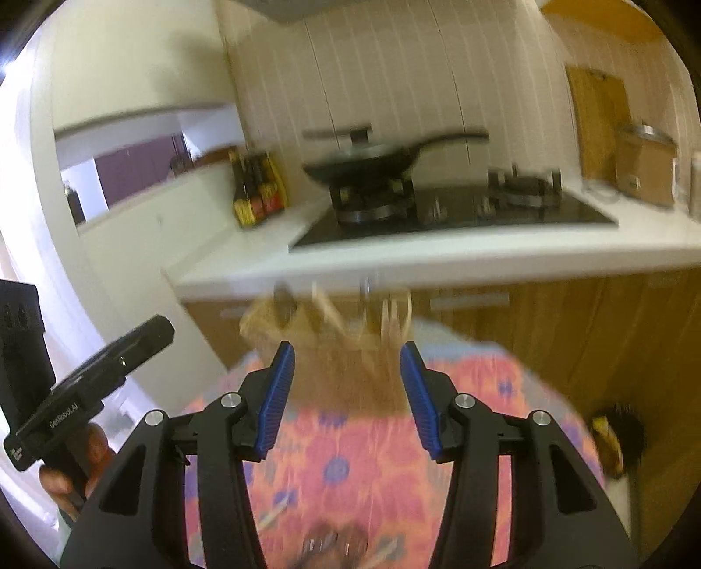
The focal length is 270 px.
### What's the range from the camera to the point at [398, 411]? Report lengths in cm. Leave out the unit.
30.2

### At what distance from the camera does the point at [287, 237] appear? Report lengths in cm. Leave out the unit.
66.7

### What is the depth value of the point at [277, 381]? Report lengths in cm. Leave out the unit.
9.5

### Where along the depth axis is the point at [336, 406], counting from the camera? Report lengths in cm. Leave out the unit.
32.3

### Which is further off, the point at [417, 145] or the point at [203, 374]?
point at [203, 374]

